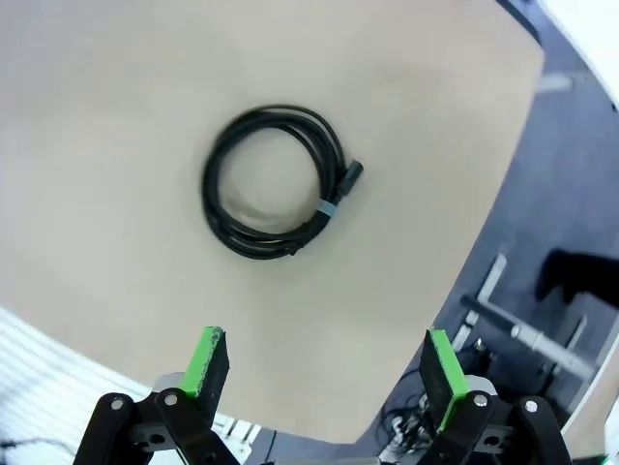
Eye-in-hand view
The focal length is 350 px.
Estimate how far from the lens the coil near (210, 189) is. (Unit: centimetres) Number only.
29.0
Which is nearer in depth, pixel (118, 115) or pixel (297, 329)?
pixel (118, 115)
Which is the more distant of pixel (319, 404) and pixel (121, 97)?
pixel (319, 404)
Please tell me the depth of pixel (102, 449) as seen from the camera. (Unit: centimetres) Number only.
6.7
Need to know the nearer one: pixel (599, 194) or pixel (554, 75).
pixel (554, 75)
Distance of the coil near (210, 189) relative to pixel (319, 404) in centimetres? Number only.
26.6
